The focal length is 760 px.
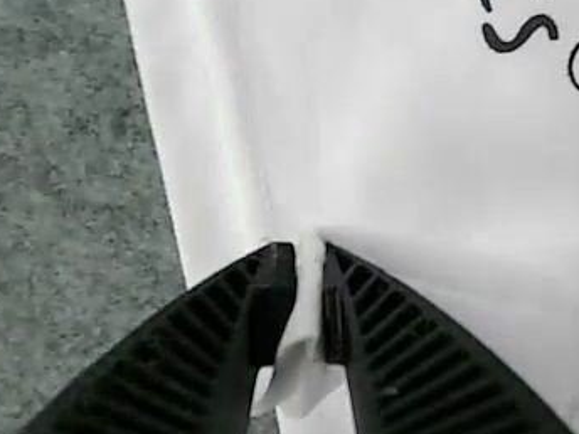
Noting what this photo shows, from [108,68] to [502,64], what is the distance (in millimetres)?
76

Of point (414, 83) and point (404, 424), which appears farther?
point (414, 83)

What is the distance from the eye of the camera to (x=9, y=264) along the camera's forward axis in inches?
6.52

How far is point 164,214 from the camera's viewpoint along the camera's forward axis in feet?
0.513

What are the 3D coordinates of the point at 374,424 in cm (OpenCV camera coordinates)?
(1.0, 2.4, 9.3)

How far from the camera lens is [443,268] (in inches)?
5.50

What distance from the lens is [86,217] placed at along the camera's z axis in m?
0.160

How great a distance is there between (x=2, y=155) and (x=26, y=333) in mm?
38

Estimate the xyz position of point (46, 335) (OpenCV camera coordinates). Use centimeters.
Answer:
(-5.1, 2.5, 16.8)

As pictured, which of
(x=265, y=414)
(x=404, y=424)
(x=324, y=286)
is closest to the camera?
(x=404, y=424)

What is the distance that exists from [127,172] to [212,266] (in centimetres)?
2.6

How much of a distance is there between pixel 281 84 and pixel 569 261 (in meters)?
0.061

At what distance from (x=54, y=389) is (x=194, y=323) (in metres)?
0.073

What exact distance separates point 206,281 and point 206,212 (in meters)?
0.029

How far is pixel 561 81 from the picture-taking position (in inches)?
5.07

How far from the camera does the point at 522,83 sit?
0.426 feet

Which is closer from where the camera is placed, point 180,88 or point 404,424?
point 404,424

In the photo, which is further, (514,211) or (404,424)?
(514,211)

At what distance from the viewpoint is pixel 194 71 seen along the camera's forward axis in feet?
0.466

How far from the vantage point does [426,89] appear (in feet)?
0.438

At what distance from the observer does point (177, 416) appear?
0.307 feet

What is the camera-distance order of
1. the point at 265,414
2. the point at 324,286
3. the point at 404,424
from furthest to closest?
the point at 265,414
the point at 324,286
the point at 404,424

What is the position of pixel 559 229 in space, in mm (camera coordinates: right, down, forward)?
(48, 2, 134)
